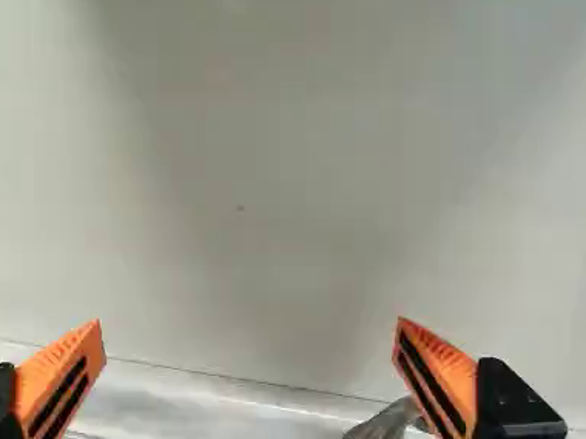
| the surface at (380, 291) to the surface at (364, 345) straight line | 6.4 centimetres |
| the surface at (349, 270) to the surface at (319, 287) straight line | 2.8 centimetres |
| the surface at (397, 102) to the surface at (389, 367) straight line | 23.1 centimetres |
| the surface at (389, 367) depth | 33.6 centimetres |
